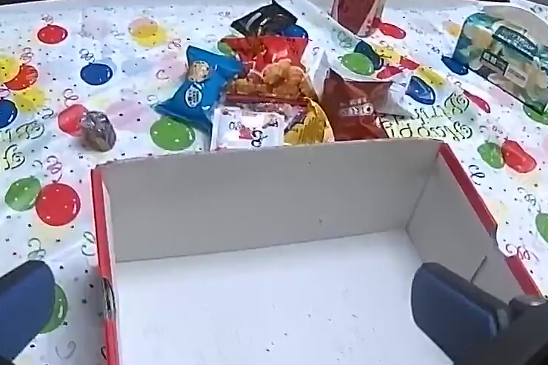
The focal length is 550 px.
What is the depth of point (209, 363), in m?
0.376
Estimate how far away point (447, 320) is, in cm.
11.5
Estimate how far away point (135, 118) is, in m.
0.578
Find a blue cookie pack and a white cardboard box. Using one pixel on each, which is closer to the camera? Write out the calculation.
Blue cookie pack: pixel (209, 69), depth ≈ 57.6 cm
White cardboard box: pixel (258, 276), depth ≈ 44.1 cm
Comparison: 44.1 < 57.6
Closer: white cardboard box
